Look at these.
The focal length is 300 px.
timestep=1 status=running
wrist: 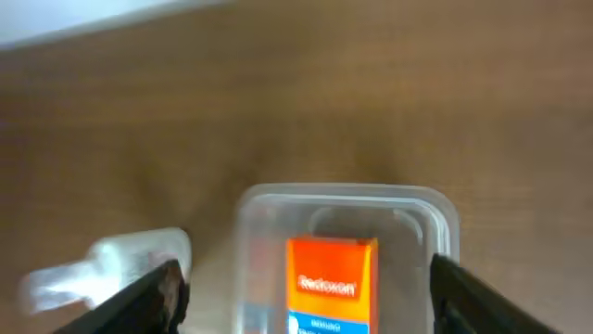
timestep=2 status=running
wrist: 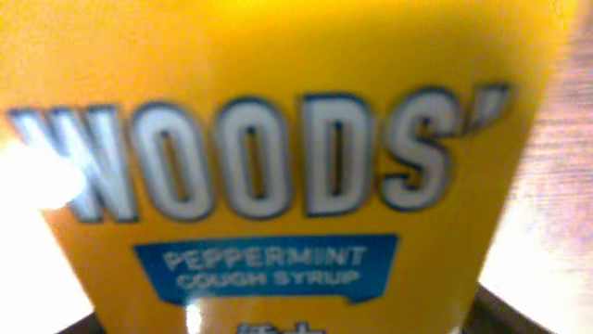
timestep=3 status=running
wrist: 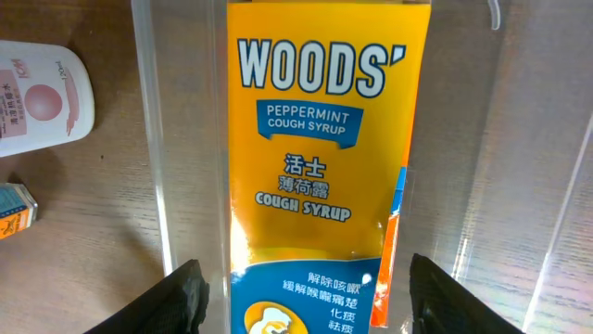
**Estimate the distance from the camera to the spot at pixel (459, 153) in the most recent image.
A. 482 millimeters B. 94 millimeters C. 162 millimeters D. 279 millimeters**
C. 162 millimeters

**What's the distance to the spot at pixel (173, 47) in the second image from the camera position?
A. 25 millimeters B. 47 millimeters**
A. 25 millimeters

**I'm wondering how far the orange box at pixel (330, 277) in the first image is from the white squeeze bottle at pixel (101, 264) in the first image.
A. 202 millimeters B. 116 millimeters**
A. 202 millimeters

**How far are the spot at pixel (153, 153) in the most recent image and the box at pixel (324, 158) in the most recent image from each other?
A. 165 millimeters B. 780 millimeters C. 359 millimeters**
A. 165 millimeters

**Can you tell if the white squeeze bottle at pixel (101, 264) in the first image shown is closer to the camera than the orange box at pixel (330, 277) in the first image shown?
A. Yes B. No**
B. No

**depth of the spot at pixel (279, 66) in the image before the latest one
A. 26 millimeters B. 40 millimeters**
A. 26 millimeters

